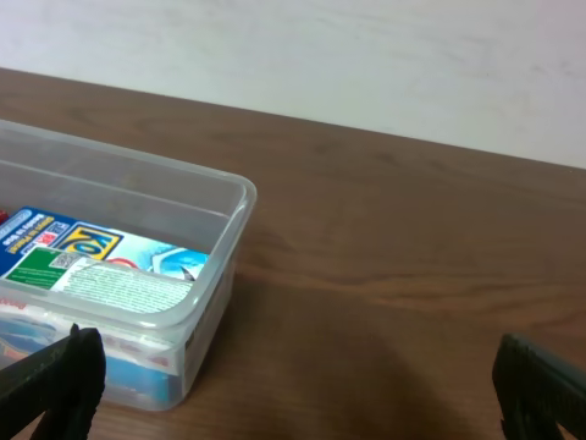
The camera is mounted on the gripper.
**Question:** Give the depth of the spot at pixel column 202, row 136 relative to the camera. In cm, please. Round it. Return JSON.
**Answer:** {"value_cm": 51}

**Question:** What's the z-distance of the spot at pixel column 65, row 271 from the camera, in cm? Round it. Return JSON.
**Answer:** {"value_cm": 24}

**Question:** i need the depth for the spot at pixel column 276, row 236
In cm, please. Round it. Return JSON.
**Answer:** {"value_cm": 37}

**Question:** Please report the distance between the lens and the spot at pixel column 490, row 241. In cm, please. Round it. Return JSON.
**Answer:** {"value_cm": 41}

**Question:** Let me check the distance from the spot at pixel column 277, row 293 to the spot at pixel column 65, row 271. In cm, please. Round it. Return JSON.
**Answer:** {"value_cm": 15}

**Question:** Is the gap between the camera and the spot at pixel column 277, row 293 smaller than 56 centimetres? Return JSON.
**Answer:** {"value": true}

